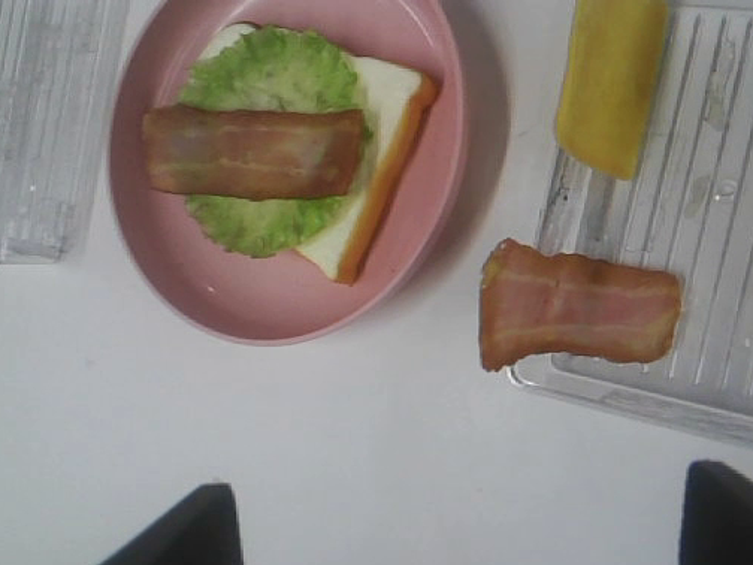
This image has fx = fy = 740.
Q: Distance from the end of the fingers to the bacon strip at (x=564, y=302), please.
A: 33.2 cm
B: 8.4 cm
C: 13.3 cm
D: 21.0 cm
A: D
